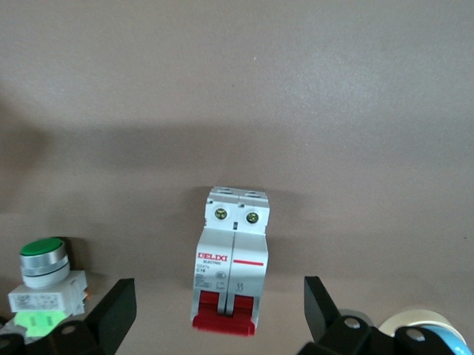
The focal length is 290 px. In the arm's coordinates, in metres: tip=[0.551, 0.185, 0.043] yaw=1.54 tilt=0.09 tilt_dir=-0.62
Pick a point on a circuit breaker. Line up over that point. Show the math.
Circuit breaker: pixel (231, 268)
Spot straight below the gripper: (219, 282)
Gap right in the picture ≈ 0.007 m
Gap up in the picture ≈ 0.017 m
Picture right, in the arm's axes = (cos(yaw), sin(yaw)) = (cos(1.54), sin(1.54)) = (0.031, 1.000)
Picture up, in the arm's axes = (-sin(yaw), cos(yaw)) = (-1.000, 0.031)
Move = gap right × picture right + gap up × picture up = 0.007 × (0.031, 1.000) + 0.017 × (-1.000, 0.031) = (-0.017, 0.008) m
Target = tip + move = (0.551, 0.185) + (-0.017, 0.008) = (0.534, 0.193) m
Length of the move = √((-0.017)² + 0.008²) = 0.019 m
Lined up before the move (within 0.02 m)? 0.019 < 0.02, so yes
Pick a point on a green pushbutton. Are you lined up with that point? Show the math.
Green pushbutton: pixel (44, 276)
Spot straight below the gripper: (219, 282)
Gap right in the picture ≈ -0.124 m
Gap up in the picture ≈ -0.011 m (measured parallel to the ground, though from here the point appears above the landing spot)
Picture right, in the arm's axes = (cos(yaw), sin(yaw)) = (cos(1.54), sin(1.54)) = (0.031, 1.000)
Picture up, in the arm's axes = (-sin(yaw), cos(yaw)) = (-1.000, 0.031)
Move = gap right × picture right + gap up × picture up = -0.124 × (0.031, 1.000) + (-0.011) × (-1.000, 0.031) = (0.007, -0.124) m
Target = tip + move = (0.551, 0.185) + (0.007, -0.124) = (0.558, 0.061) m
Length of the move = √(0.007² + (-0.124)²) = 0.124 m
Lined up (within 0.02 m)? 0.124 ≥ 0.02, so no
